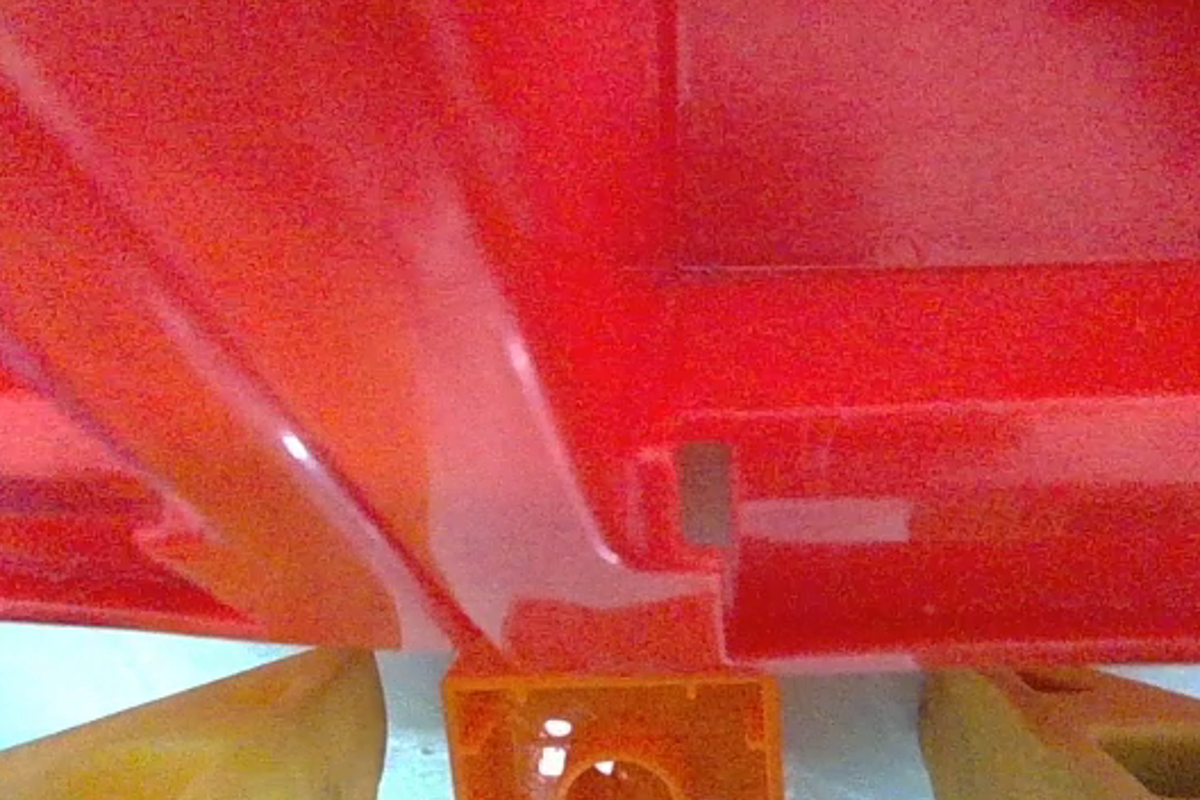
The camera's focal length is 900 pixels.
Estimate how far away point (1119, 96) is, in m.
0.08
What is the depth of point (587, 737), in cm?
8.4
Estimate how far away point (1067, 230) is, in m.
0.08
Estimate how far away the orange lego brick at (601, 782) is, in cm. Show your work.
Physical size ≈ 3.0 cm
Opposite edges: (453, 782), (782, 782)
Apparent size = 782 - 453 = 329 px
Depth = focal length · physical size / apparent size = 900 · 3.0 / 329 = 8.2 cm
